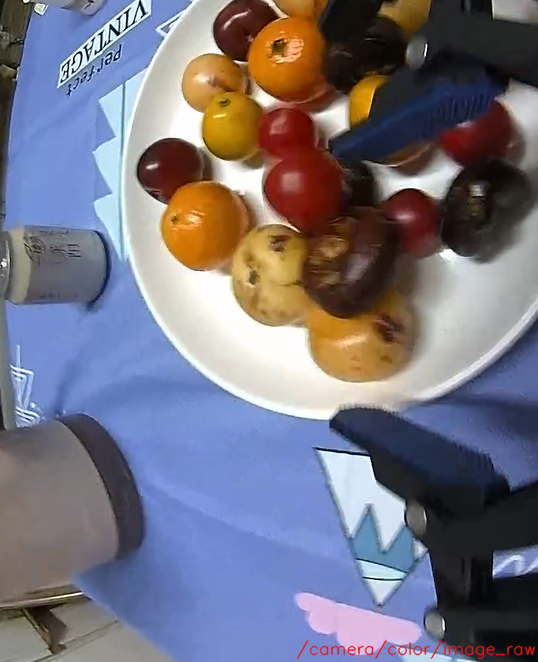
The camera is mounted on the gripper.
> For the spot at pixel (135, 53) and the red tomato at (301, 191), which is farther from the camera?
The spot at pixel (135, 53)
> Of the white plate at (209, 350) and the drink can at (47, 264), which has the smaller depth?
The white plate
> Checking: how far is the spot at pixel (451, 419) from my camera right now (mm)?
175 millimetres
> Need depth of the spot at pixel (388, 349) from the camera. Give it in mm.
146 millimetres
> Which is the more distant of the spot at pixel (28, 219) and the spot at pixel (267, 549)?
The spot at pixel (28, 219)
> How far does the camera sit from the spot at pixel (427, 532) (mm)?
72 millimetres
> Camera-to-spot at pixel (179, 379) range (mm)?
276 millimetres
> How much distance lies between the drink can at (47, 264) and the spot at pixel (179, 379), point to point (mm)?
133 millimetres
